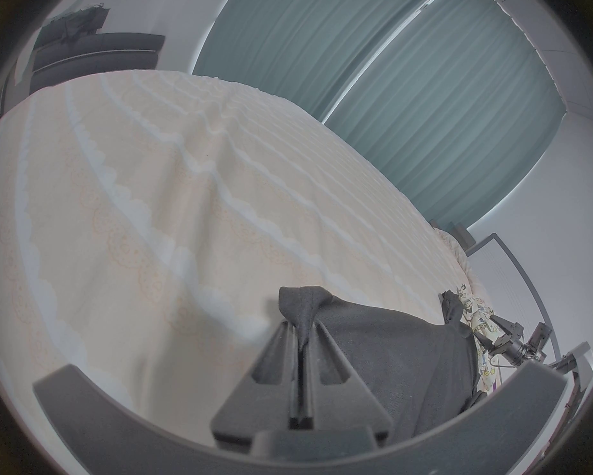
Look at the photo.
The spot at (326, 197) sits 24.5 cm from the camera.
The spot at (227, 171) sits 15.3 cm from the camera.
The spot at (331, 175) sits 32.8 cm from the camera.
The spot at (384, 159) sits 122.7 cm from the camera.
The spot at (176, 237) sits 8.8 cm from the camera.
